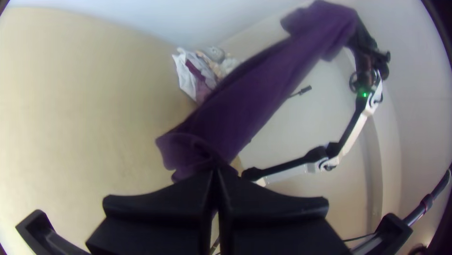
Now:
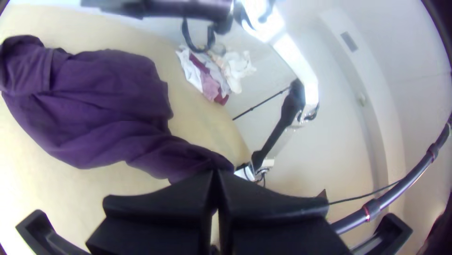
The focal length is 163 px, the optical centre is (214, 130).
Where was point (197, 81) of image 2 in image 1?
[190, 89]
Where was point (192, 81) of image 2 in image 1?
[185, 89]
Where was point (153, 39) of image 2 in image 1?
[149, 42]
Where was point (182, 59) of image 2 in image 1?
[178, 64]
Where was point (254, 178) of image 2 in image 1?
hidden
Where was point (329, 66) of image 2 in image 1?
[333, 77]
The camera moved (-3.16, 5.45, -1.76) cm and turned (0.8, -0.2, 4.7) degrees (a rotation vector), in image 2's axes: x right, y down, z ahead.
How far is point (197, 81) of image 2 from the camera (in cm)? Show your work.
In image 1: (190, 89)
Lens distortion: small
Without the rotation = (190, 89) rotated by (-0.8, 0.2, -4.7) degrees = (187, 94)
Parallax in y = 94 − 81 = 13 px
Pixels from centre = 94 − 130 = -36 px
Depth = (focal length × move down − pixels from centre × move ahead) / parallax = (163 × 5.45 − (-36) × (-1.76)) / 13 = (888.35 − 63.36) / 13 = 824.99 / 13 = 63.5 cm
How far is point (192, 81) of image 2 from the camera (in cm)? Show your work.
In image 1: (185, 89)
Lens distortion: small
Without the rotation = (185, 89) rotated by (-0.8, 0.2, -4.7) degrees = (183, 94)
Parallax in y = 94 − 81 = 13 px
Pixels from centre = 94 − 130 = -36 px
Depth = (focal length × move down − pixels from centre × move ahead) / parallax = (163 × 5.45 − (-36) × (-1.76)) / 13 = (888.35 − 63.36) / 13 = 824.99 / 13 = 63.5 cm
